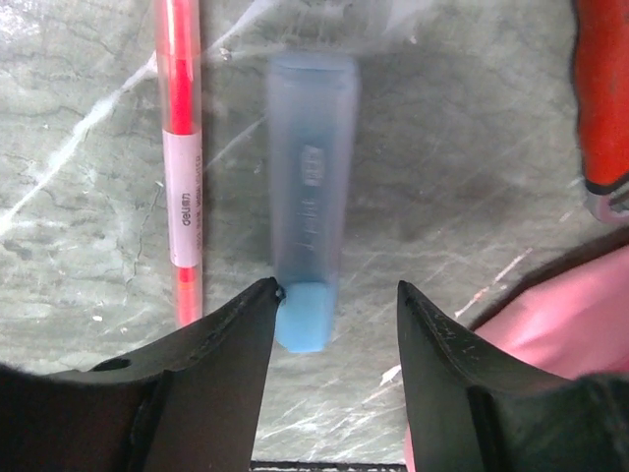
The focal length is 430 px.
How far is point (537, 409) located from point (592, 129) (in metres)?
0.123

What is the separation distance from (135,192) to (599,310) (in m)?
0.183

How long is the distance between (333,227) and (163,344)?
66mm

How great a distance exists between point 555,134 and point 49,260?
17.5 cm

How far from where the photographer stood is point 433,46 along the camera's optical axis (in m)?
0.115

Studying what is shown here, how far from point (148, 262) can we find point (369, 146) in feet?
0.279

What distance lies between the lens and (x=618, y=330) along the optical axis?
0.160m

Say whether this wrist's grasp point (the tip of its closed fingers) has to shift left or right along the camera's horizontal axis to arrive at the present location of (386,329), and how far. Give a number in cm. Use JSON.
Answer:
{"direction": "right", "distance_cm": 2.7}

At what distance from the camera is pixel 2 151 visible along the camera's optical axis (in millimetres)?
119

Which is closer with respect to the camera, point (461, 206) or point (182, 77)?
point (182, 77)

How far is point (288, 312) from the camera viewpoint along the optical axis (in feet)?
0.522

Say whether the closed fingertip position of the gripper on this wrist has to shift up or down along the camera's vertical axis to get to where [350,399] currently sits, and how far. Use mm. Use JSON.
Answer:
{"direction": "down", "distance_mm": 77}

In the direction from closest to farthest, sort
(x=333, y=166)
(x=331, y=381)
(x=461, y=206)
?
1. (x=333, y=166)
2. (x=461, y=206)
3. (x=331, y=381)

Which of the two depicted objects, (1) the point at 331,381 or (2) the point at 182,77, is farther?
(1) the point at 331,381

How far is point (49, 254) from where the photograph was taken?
5.65 inches

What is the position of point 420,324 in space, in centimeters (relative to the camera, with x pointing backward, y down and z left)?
(-9.8, 2.1, -2.5)

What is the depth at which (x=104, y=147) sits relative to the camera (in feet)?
0.399

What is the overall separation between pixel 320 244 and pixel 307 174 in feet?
0.087

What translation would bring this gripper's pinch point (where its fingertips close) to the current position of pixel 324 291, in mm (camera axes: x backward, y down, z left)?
(-5, 2, 4)

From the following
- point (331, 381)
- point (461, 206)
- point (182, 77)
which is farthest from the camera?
point (331, 381)

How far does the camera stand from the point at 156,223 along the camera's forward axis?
0.464 feet

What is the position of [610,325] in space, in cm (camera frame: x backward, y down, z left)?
(-16.2, 3.7, -12.2)

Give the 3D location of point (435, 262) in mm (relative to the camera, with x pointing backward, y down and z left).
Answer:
(-176, 11, -52)

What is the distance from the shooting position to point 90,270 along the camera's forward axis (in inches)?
5.93

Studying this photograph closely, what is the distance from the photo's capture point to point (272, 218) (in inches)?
5.78

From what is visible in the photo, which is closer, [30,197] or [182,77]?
[182,77]

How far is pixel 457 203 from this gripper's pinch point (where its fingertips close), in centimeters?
5.6
